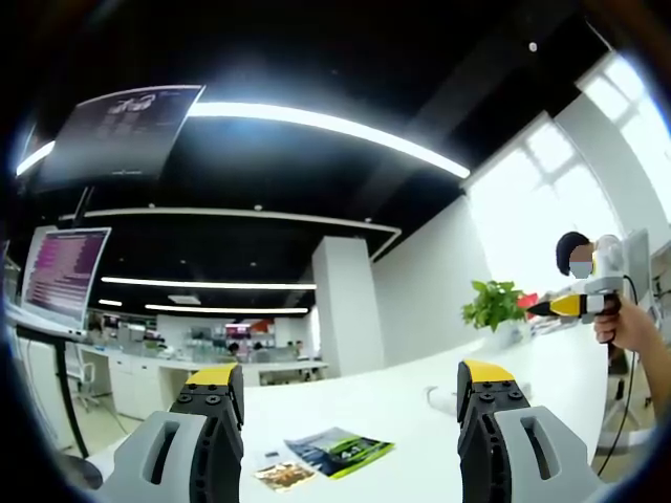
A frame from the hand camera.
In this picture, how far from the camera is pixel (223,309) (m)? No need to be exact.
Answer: approximately 5.33 meters
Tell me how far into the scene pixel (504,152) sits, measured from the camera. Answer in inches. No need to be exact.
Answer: approximately 77 inches
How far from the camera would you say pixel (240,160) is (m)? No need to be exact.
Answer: approximately 2.05 meters
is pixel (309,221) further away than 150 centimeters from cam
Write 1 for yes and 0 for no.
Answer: 1
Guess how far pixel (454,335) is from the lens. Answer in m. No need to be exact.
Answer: approximately 2.61 meters
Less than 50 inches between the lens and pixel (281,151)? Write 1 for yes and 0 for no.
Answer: 0
